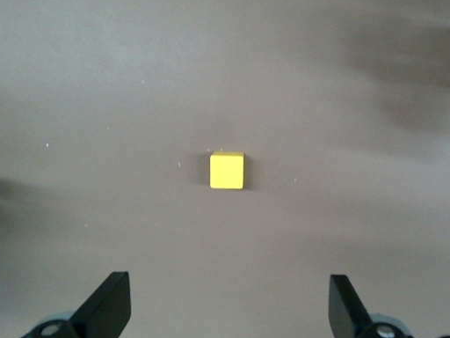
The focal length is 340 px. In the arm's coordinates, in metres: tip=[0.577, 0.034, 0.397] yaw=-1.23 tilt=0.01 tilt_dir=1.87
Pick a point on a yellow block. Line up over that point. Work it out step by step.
Yellow block: pixel (227, 164)
Where the gripper would land: (248, 166)
Offset right in the picture ≈ -0.031 m
Offset up in the picture ≈ 0.011 m
Picture right, in the arm's axes = (cos(yaw), sin(yaw)) = (cos(-1.23), sin(-1.23)) = (0.334, -0.942)
Picture up, in the arm's axes = (-sin(yaw), cos(yaw)) = (0.942, 0.334)
Move = offset right × picture right + offset up × picture up = -0.031 × (0.334, -0.942) + 0.011 × (0.942, 0.334) = (0.000, 0.033) m
New position = tip + move = (0.577, 0.034) + (0.000, 0.033) = (0.577, 0.067) m
Length of the move = √(0.000² + 0.033²) = 0.033 m
Lined up already (within 0.02 m)? 0.033 ≥ 0.02, so no
